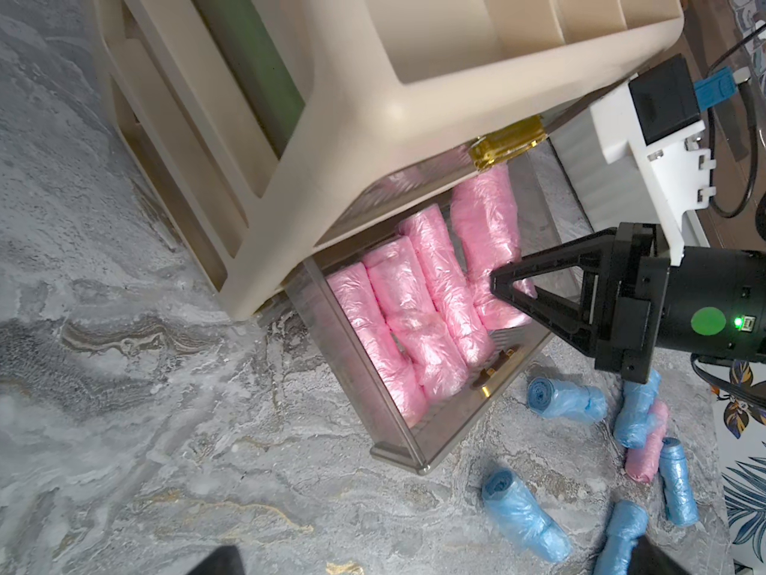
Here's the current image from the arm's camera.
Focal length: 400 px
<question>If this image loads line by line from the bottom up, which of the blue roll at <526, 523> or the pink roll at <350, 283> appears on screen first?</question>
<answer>the blue roll</answer>
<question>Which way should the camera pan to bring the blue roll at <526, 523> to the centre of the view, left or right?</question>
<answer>right</answer>
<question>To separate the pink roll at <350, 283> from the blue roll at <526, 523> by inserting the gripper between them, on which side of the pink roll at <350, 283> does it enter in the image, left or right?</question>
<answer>right</answer>
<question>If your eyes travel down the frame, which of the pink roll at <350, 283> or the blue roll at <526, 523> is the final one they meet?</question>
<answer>the blue roll</answer>
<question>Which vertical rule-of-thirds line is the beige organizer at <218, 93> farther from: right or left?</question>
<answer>right</answer>
